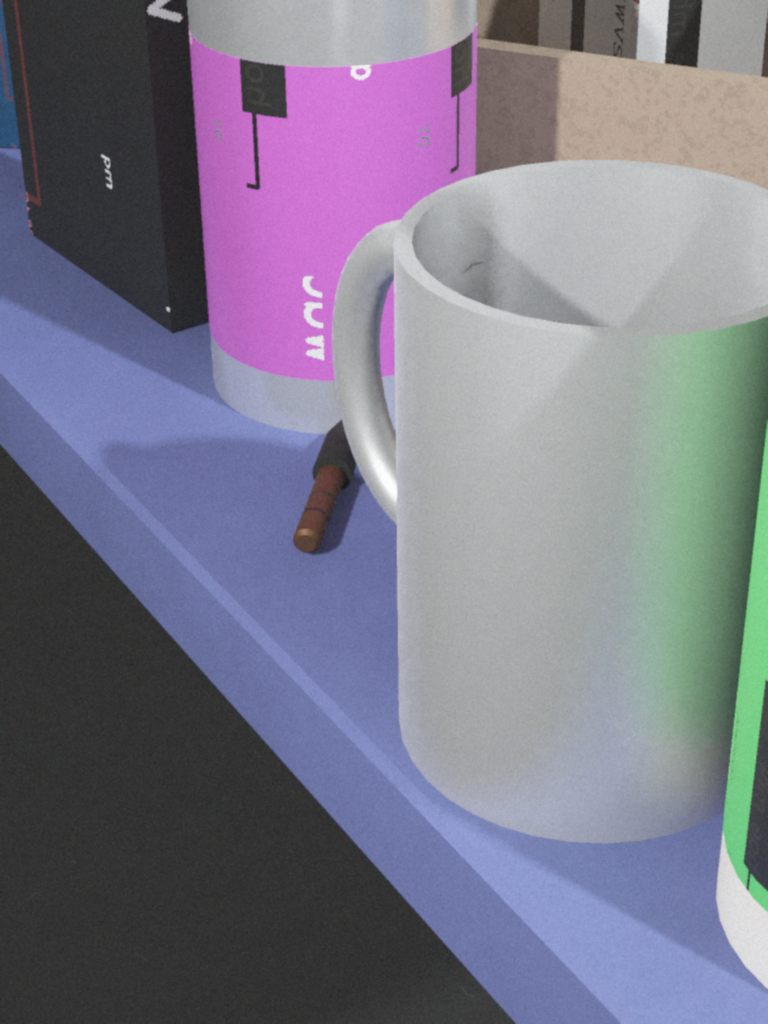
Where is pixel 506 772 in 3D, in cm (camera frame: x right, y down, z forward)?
(2.2, 4.6, 32.5)

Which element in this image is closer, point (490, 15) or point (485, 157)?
point (485, 157)

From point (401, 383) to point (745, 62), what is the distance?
0.27m

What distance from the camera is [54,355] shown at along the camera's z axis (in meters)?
0.49

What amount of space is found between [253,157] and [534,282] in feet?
0.34

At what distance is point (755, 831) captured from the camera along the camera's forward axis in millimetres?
289

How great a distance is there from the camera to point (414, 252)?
12.34 inches

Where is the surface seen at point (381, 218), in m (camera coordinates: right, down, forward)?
(-0.001, -0.068, 0.427)

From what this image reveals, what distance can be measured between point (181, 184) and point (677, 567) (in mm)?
232

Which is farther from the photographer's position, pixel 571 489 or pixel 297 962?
pixel 297 962

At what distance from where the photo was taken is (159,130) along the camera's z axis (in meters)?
0.47

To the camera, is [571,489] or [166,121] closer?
[571,489]

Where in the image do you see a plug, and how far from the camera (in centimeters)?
(325, 488), 41.9 centimeters

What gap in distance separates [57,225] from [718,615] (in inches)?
11.78

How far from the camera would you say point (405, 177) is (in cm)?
42.5

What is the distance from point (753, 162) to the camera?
45.7 cm

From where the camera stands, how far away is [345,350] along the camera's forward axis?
370mm

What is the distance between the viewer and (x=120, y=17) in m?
0.47
